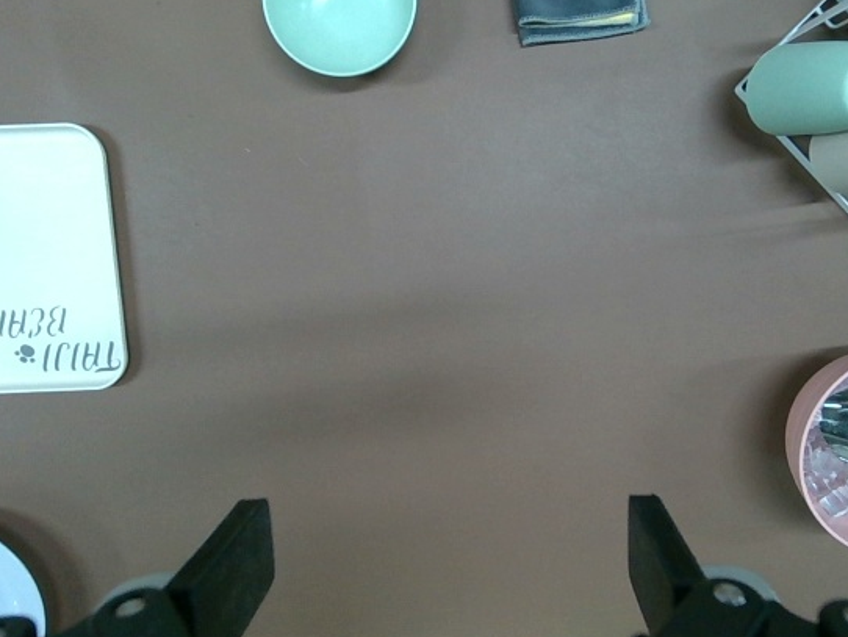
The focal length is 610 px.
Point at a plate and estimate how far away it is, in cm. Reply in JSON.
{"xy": [55, 305], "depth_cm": 61.2}
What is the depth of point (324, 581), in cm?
64.8
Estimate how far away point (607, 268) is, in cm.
60.6
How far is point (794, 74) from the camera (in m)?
0.476
